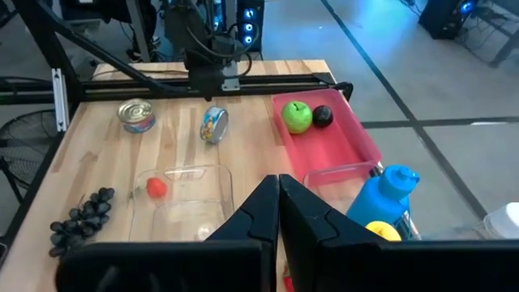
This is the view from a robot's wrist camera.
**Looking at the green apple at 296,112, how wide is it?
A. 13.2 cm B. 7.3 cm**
B

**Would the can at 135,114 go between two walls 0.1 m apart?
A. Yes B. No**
A

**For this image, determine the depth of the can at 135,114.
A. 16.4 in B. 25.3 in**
B

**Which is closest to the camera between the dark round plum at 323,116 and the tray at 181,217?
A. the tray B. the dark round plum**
A

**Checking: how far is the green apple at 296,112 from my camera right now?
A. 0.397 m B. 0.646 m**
B

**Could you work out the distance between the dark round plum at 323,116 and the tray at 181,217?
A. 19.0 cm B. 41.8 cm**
B

